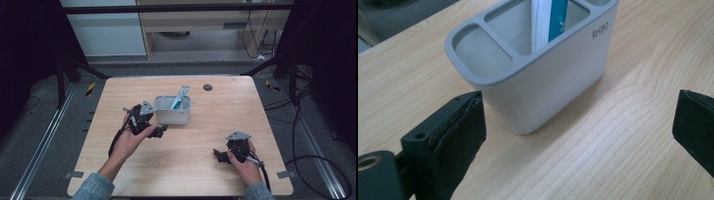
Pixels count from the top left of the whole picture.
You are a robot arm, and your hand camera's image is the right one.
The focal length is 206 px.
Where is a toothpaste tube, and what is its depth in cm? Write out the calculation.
Pixel: (551, 9)
Edges: (532, 12), (565, 12)
Apparent span = 565 - 532 = 33 px
Physical span ~ 3.0 cm
Depth = focal length * physical span / apparent span = 206 * 3.0 / 33 = 18.7 cm
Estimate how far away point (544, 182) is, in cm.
20.5
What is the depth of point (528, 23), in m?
0.212
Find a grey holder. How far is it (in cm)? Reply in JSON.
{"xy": [545, 82], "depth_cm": 17.4}
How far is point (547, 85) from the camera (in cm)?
18.0
